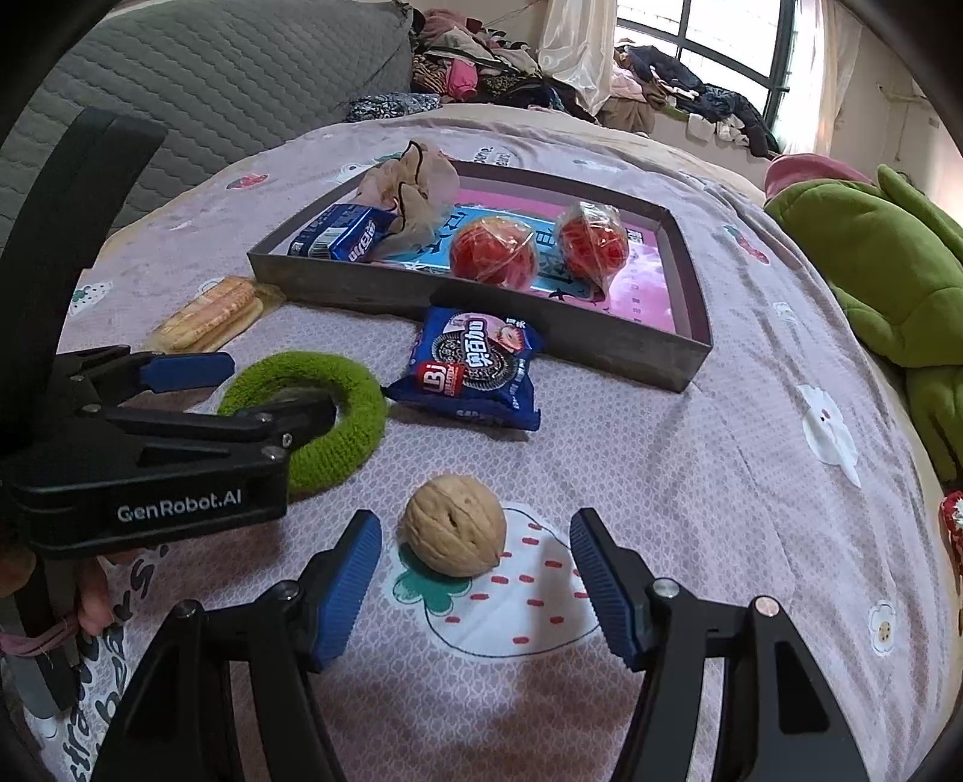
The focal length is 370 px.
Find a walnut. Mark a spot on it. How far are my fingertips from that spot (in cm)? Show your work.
Where the fingertips would meet: at (481, 522), depth: about 12.9 cm
Walnut: at (455, 533), depth: about 10.7 cm
Forward = object depth - fingertip depth = 10.7 - 12.9 = -2.2 cm
Right of the fingertips: about -0.8 cm
Down from the fingertips: about -0.3 cm
Distance = sqrt(forward^2 + right^2 + down^2) = sqrt((-2.2)^2 + (-0.8)^2 + (-0.3)^2) = 2.4 cm
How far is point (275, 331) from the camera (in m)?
0.200
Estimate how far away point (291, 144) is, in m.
0.507
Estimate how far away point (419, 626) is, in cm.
10.5
